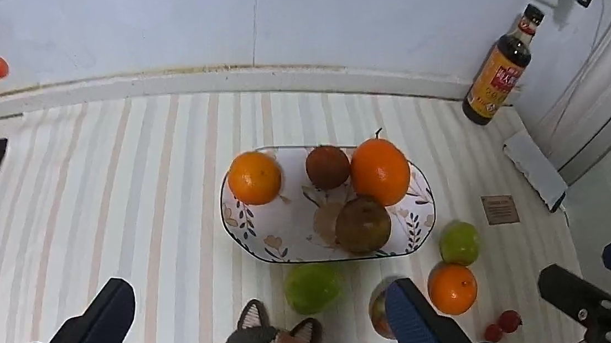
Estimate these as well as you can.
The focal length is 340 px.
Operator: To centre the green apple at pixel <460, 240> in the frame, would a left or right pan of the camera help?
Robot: Right.
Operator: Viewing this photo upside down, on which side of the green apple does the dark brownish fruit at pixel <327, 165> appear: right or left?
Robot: Right.
